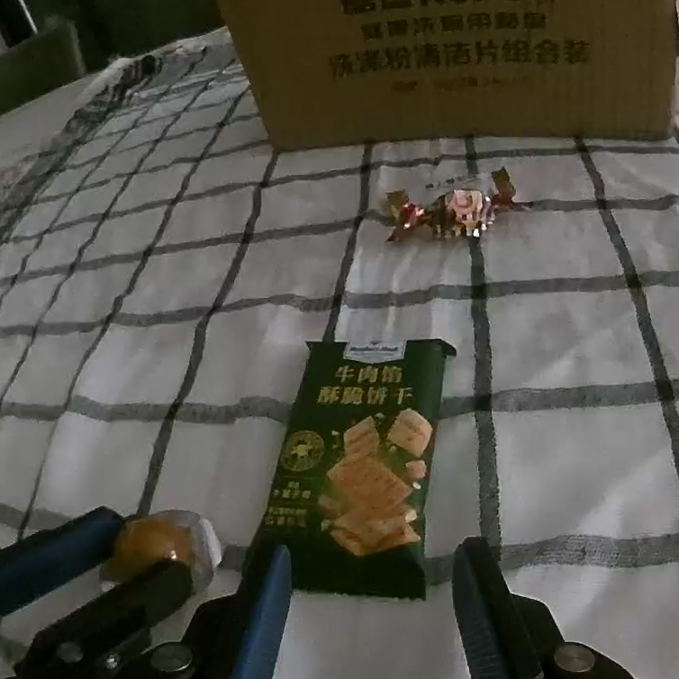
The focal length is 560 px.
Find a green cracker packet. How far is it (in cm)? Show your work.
Pixel: (355, 459)
Edges: (280, 453), (430, 471)
Apparent span = √((430 - 280)² + (471 - 453)²) = 151 px
Real span ≈ 4.7 cm
Distance from the camera = focal length × real span / apparent span = 560 × 4.7 / 151 = 17.4 cm
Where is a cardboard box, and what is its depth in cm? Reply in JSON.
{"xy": [485, 0], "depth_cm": 20.8}
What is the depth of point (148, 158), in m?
0.370
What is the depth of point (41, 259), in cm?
31.7
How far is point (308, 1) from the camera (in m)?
0.224
